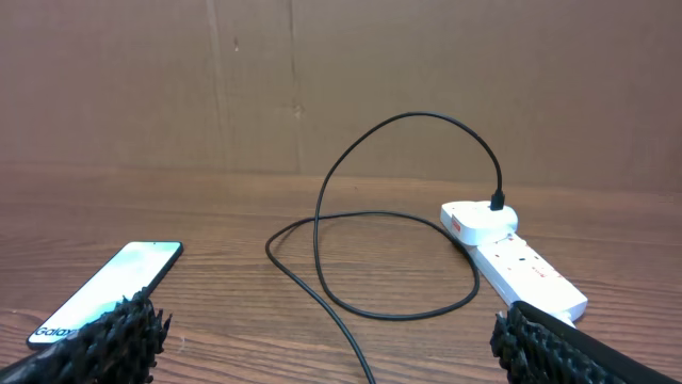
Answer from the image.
Question: Compute the lateral displacement of the phone @ x=133, y=271 from the center of the fingertips. Give it in inches.
Answer: 9.2 inches to the left

Question: Compute the distance along the gripper's forward axis from the finger tips to the phone @ x=133, y=271. Give it in inches.
Answer: approx. 9.5 inches

